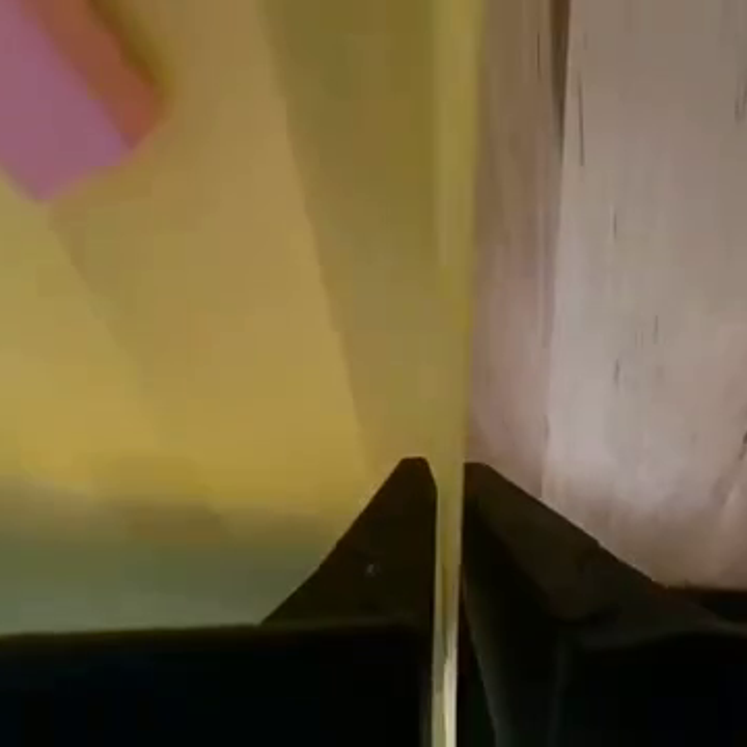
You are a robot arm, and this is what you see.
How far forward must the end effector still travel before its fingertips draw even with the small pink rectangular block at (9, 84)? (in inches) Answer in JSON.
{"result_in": 0.8}
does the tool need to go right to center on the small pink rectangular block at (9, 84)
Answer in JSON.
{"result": false}
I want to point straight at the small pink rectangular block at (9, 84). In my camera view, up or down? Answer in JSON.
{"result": "up"}
